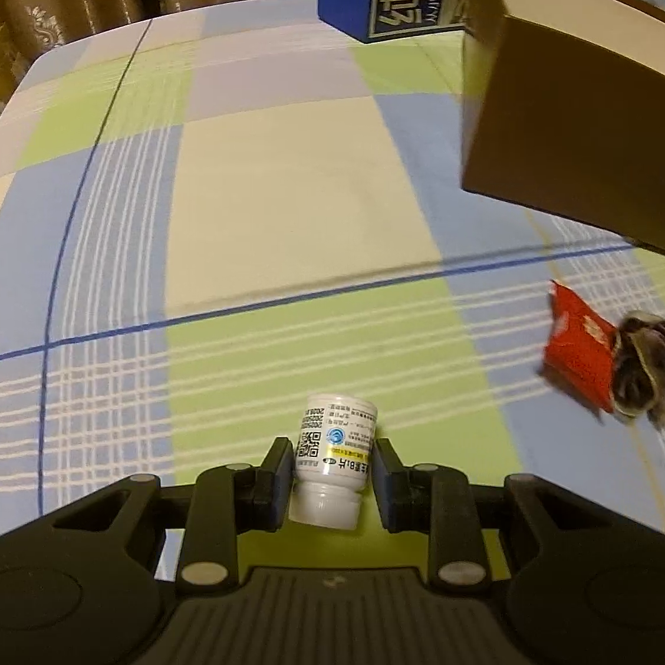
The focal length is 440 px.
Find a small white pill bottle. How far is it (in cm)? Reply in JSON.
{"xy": [336, 431], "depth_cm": 14.4}
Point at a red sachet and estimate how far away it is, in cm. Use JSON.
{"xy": [579, 351], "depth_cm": 17.6}
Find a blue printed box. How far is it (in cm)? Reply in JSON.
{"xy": [369, 2], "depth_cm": 31.1}
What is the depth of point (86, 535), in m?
0.064
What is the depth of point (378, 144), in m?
0.273
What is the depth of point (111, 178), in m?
0.259
